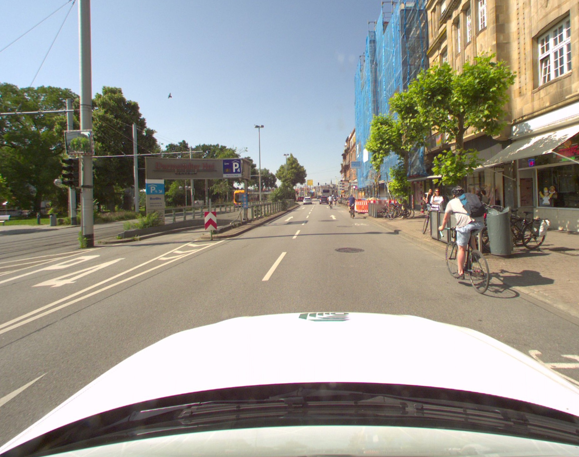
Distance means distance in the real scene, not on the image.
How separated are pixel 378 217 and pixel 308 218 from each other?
5110mm

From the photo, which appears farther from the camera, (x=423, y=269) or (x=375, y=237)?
(x=375, y=237)

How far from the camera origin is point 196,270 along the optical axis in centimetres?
727

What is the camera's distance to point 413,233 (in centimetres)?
1114

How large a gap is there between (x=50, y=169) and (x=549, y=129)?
54.7 metres

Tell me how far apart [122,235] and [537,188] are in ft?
65.2

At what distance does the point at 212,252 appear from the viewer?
31.8 ft

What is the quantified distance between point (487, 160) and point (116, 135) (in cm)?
3605

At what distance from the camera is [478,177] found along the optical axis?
16183mm

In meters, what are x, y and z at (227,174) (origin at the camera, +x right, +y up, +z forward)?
(-3.57, 3.20, 18.42)

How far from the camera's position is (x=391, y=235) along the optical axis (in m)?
11.7

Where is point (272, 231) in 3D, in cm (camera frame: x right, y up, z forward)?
(-75, -11, 1503)

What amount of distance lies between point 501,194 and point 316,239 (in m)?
10.2

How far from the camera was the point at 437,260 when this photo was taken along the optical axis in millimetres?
7154

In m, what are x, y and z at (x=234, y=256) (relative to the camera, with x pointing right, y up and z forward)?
(-1.47, -0.72, 8.75)

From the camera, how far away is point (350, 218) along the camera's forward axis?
70.7ft

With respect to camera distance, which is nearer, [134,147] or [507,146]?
[507,146]

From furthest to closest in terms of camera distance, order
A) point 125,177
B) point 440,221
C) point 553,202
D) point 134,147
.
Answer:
point 125,177, point 134,147, point 553,202, point 440,221

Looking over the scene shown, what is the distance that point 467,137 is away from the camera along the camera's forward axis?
47.4 feet

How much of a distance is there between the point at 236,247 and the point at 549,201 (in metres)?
11.8

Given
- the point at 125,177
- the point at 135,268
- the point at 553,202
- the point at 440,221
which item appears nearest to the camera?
the point at 135,268

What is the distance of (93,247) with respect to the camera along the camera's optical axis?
12.7 metres

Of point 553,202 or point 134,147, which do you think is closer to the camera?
point 553,202
